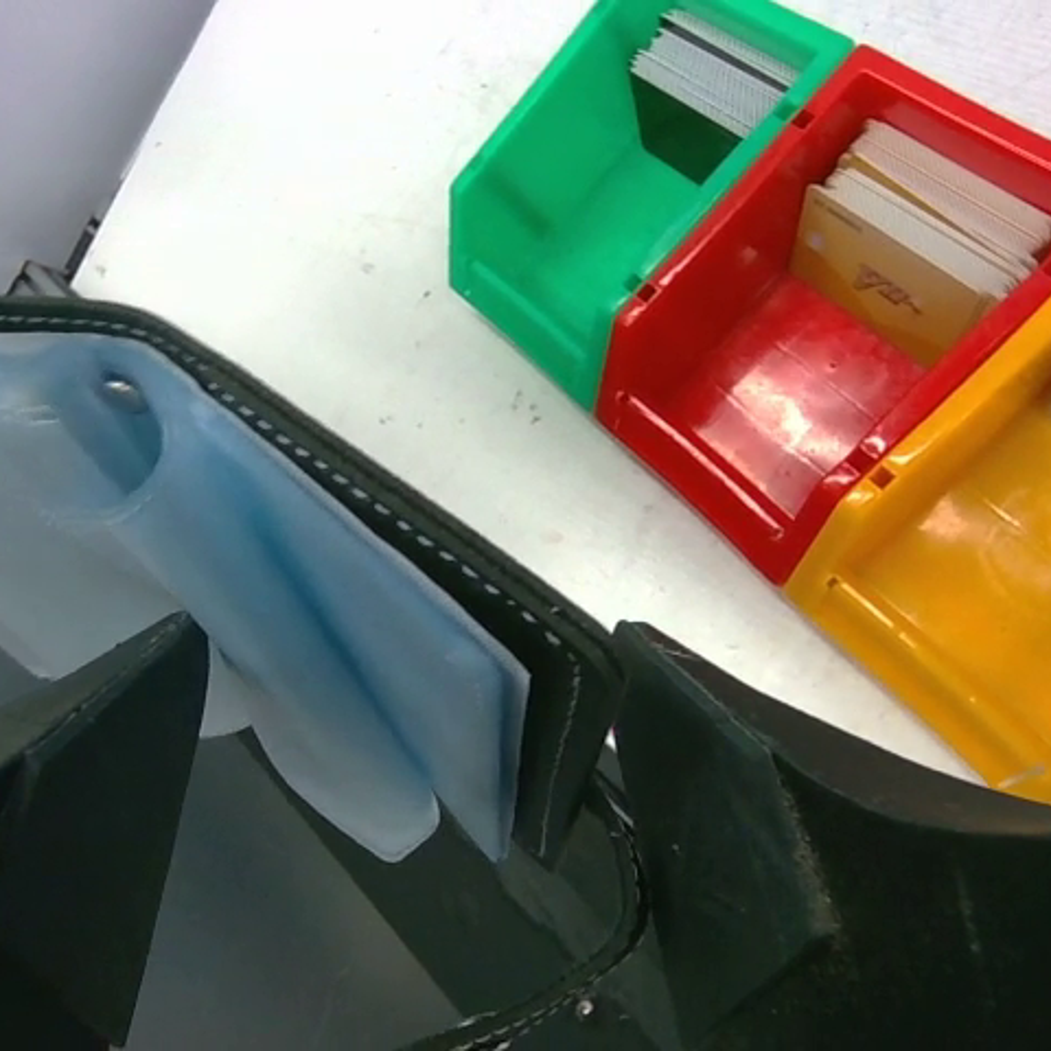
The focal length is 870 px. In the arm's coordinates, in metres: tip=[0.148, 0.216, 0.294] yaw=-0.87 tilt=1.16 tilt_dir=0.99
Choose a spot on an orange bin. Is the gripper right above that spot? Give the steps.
Orange bin: at (968, 570)
Going straight down, the gripper lands at: (405, 630)
Gap right in the image ≈ 0.085 m
Gap up in the image ≈ 0.041 m
Image right, in the arm's axes = (cos(yaw), sin(yaw)) = (cos(-0.87), sin(-0.87)) = (0.645, -0.764)
Image up, in the arm's axes = (-sin(yaw), cos(yaw)) = (0.764, 0.645)
Move = gap right × image right + gap up × image up = 0.085 × (0.645, -0.764) + 0.041 × (0.764, 0.645) = (0.086, -0.038) m
New position = tip + move = (0.148, 0.216) + (0.086, -0.038) = (0.234, 0.178) m
Length of the move = √(0.086² + (-0.038)²) = 0.094 m
Lined up (within 0.02 m)? 0.094 ≥ 0.02, so no
